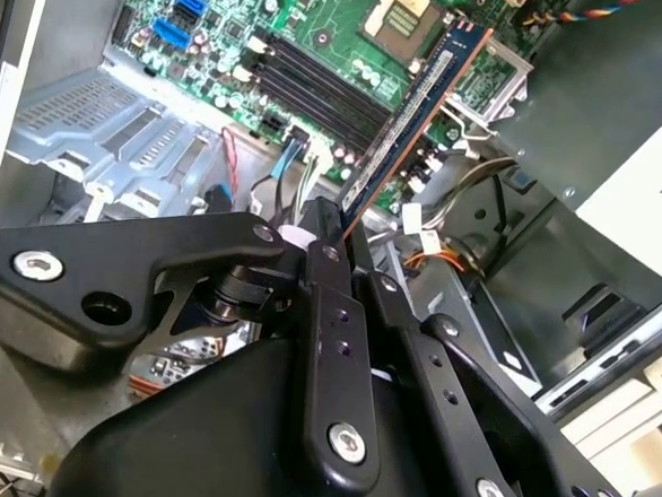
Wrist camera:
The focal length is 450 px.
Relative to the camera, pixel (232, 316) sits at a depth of 10 cm.
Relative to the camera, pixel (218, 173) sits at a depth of 34 cm.
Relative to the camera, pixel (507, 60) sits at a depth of 30 cm.
